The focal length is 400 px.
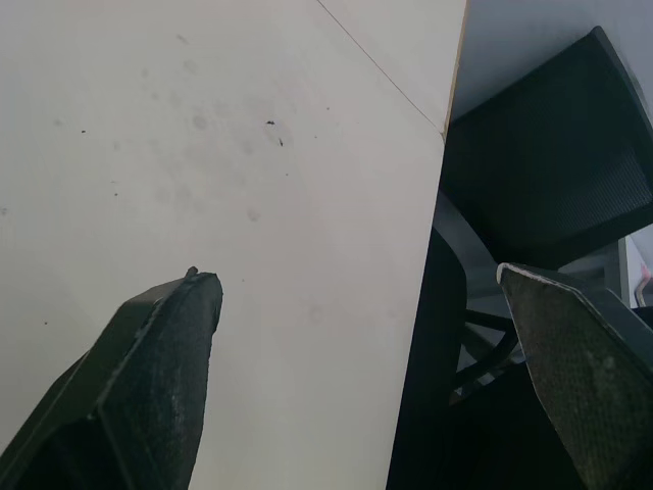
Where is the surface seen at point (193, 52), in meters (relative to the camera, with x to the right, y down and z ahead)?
(-0.069, -0.099, 0.201)

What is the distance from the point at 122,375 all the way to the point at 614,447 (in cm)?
7.8

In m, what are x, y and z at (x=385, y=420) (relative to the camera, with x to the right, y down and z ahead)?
(0.033, 0.101, 0.229)

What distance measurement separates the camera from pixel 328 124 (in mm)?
260

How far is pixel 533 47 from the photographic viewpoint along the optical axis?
0.785 meters

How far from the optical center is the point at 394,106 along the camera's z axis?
1.081 ft

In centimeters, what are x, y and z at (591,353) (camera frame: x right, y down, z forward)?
(4.5, 1.8, 6.7)

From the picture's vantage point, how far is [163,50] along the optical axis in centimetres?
19.0

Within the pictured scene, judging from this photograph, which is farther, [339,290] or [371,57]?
[371,57]

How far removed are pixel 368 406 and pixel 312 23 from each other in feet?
0.843

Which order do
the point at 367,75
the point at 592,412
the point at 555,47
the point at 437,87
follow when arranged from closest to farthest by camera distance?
the point at 592,412, the point at 367,75, the point at 437,87, the point at 555,47

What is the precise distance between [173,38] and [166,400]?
0.620 ft

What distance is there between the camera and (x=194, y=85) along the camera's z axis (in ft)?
0.644

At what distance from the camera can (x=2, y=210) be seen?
12.8 cm

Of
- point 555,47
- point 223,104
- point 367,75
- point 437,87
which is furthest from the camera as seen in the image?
point 555,47

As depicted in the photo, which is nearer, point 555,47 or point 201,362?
point 201,362

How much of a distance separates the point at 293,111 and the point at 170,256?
0.122 metres

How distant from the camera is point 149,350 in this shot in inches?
2.50

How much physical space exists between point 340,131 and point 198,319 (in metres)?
0.206

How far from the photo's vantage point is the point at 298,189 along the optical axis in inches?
8.86

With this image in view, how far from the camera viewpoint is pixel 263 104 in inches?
8.85

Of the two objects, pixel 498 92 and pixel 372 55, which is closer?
pixel 372 55

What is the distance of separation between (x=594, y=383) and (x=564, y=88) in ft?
2.989
